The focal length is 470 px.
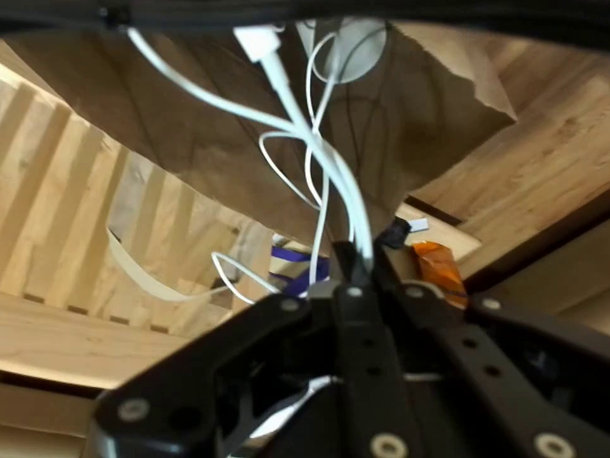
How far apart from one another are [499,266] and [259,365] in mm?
1932

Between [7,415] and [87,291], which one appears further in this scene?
[7,415]

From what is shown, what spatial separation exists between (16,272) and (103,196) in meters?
0.139

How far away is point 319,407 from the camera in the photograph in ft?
0.293

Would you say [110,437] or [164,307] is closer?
[110,437]

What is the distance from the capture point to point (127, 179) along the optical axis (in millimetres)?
599

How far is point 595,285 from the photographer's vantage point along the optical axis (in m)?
1.512

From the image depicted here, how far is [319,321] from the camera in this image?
0.125 metres

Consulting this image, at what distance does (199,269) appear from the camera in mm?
588

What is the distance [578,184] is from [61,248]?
1.577 m

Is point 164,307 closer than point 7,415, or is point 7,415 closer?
point 164,307

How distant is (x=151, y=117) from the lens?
299 mm

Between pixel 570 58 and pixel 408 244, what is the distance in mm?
663

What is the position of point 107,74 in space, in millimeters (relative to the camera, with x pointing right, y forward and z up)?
(-121, 278, 94)

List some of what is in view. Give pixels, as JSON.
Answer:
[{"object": "cable", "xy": [334, 168]}]

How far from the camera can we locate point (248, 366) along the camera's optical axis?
10.2 cm

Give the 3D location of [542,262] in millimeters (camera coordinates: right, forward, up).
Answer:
(838, 1703, -118)

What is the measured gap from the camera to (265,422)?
0.374 feet
